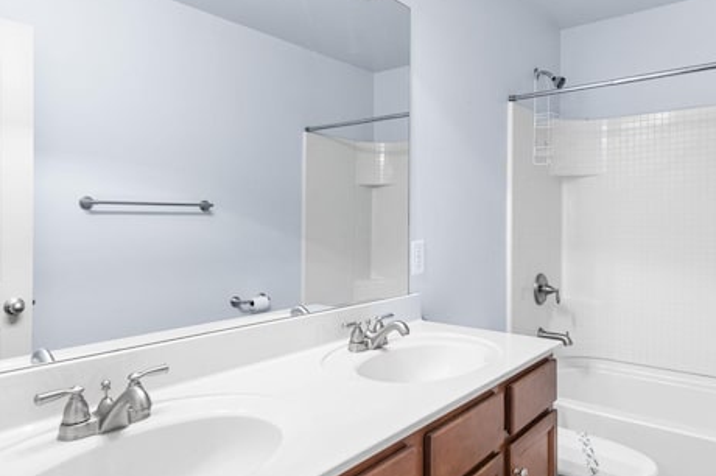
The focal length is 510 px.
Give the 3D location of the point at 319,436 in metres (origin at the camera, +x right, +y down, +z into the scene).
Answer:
(-0.06, 0.33, 0.85)

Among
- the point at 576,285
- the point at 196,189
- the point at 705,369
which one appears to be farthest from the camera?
the point at 576,285

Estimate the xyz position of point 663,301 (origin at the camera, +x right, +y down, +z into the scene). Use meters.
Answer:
(1.62, 0.33, 2.56)

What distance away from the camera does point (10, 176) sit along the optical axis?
966 mm

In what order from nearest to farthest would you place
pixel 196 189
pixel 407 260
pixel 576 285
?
pixel 196 189, pixel 407 260, pixel 576 285

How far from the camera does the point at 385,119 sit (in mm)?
1774

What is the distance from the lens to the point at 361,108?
172 centimetres

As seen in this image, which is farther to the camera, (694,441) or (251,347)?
(694,441)

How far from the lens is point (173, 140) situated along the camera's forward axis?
1.20m

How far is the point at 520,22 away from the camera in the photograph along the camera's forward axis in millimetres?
2527

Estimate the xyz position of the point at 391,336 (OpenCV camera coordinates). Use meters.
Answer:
(0.11, 0.32, 1.64)

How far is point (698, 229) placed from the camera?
2.47 meters

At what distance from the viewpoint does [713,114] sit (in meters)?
2.41

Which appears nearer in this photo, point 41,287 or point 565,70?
point 41,287

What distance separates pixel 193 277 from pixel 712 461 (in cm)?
200

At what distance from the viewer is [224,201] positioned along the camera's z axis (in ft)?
4.25

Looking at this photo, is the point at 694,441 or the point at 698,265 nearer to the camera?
the point at 694,441

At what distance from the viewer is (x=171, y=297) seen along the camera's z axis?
47.2 inches

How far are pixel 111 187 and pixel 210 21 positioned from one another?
0.49 m

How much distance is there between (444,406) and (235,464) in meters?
0.40

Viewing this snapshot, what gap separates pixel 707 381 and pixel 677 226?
792 mm

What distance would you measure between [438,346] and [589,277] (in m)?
1.67

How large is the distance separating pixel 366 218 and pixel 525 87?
1.35 metres
